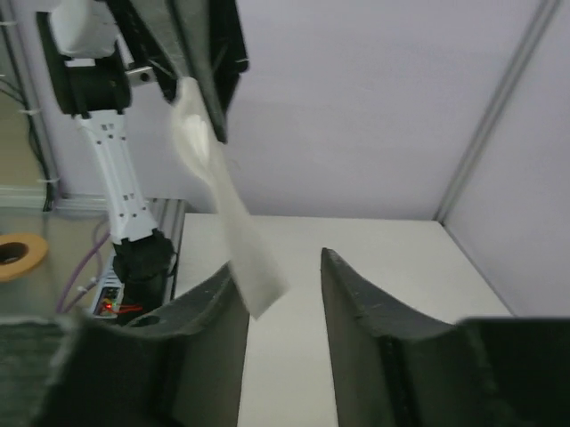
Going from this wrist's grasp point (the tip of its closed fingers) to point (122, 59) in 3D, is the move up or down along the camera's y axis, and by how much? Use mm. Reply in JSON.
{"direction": "up", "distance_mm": 235}

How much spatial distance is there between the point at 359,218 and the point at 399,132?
0.264 meters

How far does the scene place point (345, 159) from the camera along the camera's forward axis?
882 mm

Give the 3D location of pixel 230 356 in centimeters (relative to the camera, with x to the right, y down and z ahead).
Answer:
(-1.6, 3.9, 9.5)

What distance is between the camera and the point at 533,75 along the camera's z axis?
74.8cm

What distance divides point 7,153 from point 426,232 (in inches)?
40.79

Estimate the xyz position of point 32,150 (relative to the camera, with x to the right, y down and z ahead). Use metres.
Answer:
(-0.559, -0.141, 0.750)

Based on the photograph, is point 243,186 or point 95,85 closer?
point 95,85

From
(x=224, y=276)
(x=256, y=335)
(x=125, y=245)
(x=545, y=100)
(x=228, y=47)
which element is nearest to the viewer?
(x=224, y=276)

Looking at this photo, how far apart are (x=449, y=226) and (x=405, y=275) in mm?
297

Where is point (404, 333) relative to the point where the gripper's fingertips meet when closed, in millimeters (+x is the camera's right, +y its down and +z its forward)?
(22, 4, -87)

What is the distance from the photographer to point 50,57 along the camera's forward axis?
0.438 metres

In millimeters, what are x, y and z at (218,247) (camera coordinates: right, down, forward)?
(-156, 72, 775)

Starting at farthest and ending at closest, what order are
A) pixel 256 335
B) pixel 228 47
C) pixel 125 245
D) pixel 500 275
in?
pixel 500 275 → pixel 256 335 → pixel 125 245 → pixel 228 47

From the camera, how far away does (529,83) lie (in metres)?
0.757

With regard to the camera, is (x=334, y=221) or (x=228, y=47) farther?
(x=334, y=221)

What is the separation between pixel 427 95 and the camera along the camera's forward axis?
808 mm

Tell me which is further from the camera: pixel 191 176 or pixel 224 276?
pixel 191 176

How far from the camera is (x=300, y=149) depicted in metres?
0.853

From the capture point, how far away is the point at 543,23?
722 millimetres

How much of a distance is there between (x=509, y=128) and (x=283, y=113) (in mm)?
526

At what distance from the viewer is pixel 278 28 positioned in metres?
0.689

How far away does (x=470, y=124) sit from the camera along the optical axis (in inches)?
34.03

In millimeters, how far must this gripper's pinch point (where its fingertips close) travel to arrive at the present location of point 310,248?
674

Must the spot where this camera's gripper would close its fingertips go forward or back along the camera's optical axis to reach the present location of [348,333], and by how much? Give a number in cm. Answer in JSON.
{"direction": "back", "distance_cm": 6.6}

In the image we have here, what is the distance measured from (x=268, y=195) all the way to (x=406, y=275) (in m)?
0.394

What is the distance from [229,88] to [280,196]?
703mm
